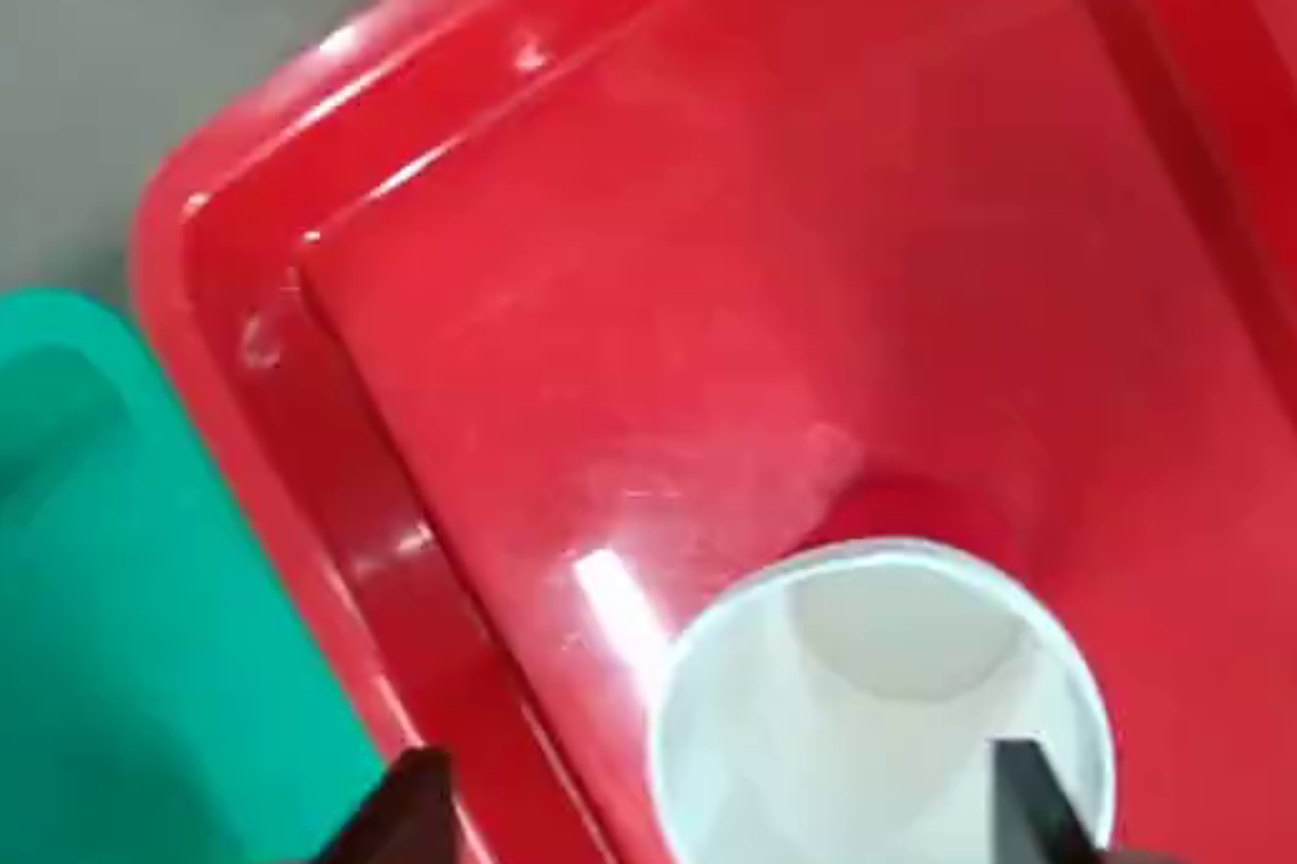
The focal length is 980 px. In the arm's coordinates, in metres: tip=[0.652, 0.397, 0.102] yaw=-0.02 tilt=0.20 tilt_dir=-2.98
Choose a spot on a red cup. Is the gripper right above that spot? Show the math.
Red cup: pixel (857, 759)
Where the gripper would land: (818, 587)
Offset right in the picture ≈ 0.014 m
Offset up in the picture ≈ -0.026 m
Picture right, in the arm's axes = (cos(yaw), sin(yaw)) = (cos(-0.02), sin(-0.02)) = (1.000, -0.020)
Picture up, in the arm's axes = (-sin(yaw), cos(yaw)) = (0.020, 1.000)
Move = offset right · picture right + offset up · picture up = 0.014 · (1.000, -0.020) + (-0.026) · (0.020, 1.000) = (0.013, -0.026) m
Goal = tip + move = (0.652, 0.397) + (0.013, -0.026) = (0.665, 0.371) m
Length of the move = √(0.013² + (-0.026)²) = 0.029 m
Lined up (within 0.02 m)? 0.029 ≥ 0.02, so no
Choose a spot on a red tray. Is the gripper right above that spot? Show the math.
Red tray: pixel (1187, 562)
Where the gripper would land: (818, 587)
Offset right in the picture ≈ 0.086 m
Offset up in the picture ≈ 0.008 m
Picture right, in the arm's axes = (cos(yaw), sin(yaw)) = (cos(-0.02), sin(-0.02)) = (1.000, -0.020)
Picture up, in the arm's axes = (-sin(yaw), cos(yaw)) = (0.020, 1.000)
Move = offset right · picture right + offset up · picture up = 0.086 · (1.000, -0.020) + 0.008 · (0.020, 1.000) = (0.086, 0.006) m
Goal = tip + move = (0.652, 0.397) + (0.086, 0.006) = (0.738, 0.403) m
Length of the move = √(0.086² + 0.006²) = 0.086 m
Lined up (within 0.02 m)? 0.086 ≥ 0.02, so no
